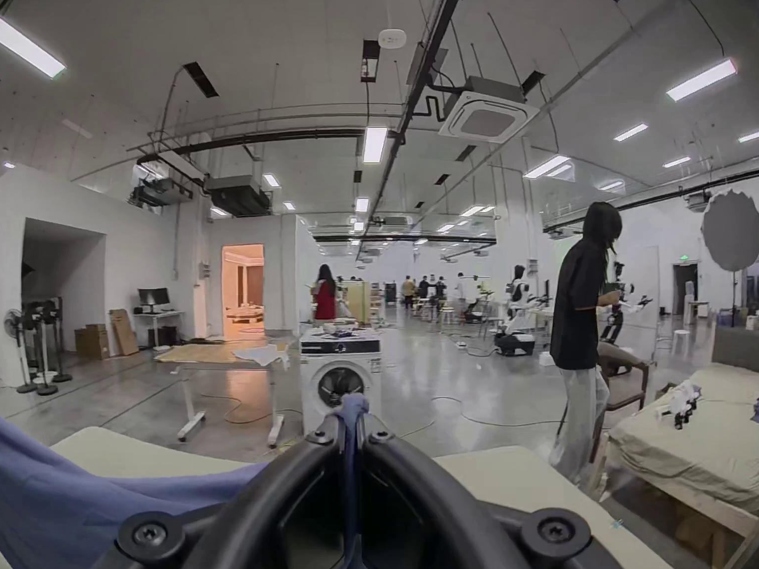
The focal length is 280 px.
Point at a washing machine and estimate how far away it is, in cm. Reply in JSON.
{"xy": [338, 365], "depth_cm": 201.6}
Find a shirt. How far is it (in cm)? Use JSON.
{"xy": [573, 349], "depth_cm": 117.7}
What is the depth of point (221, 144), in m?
4.067
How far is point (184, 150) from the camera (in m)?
3.916
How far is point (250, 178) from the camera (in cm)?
535.1
